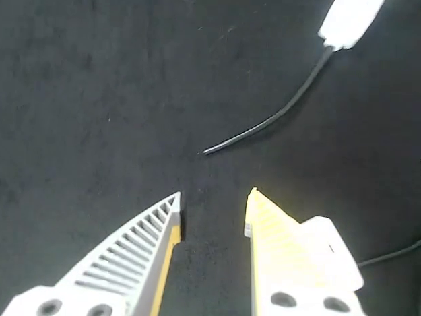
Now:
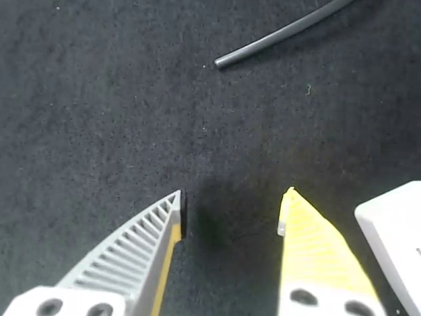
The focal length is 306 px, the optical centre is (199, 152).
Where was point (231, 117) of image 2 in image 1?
[214, 184]
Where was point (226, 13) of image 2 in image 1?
[209, 122]
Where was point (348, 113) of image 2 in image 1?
[281, 180]
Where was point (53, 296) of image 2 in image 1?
on the gripper
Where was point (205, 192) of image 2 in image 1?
[201, 229]
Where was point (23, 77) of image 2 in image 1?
[86, 161]
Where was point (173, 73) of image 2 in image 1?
[179, 158]
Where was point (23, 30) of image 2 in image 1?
[85, 132]
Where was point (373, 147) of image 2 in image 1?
[296, 200]
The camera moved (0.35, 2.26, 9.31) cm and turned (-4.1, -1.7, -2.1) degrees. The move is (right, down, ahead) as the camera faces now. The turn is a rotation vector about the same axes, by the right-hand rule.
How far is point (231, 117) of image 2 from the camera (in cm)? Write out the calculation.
Same point in image 1: (214, 184)
Lens distortion: small
Corrected for the turn = (214, 184) rotated by (4.1, 1.7, 2.1) degrees = (222, 163)
Shift in y = 163 - 117 = 46 px
Pixels from centre = 163 - 152 = 11 px
Depth = (focal length * move down - pixels from centre * move ahead) / shift = (306 * 2.26 - 11 * 9.31) / 46 = (691.56 - 102.41) / 46 = 589.15 / 46 = 12.8 cm
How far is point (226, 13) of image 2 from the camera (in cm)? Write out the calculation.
Same point in image 1: (209, 122)
Lens distortion: small
Corrected for the turn = (209, 122) rotated by (4.1, 1.7, 2.1) degrees = (220, 100)
Shift in y = 100 - 13 = 87 px
Pixels from centre = 100 - 152 = -52 px
Depth = (focal length * move down - pixels from centre * move ahead) / shift = (306 * 2.26 - (-52) * 9.31) / 87 = (691.56 - (-484.12)) / 87 = 1175.68 / 87 = 13.5 cm
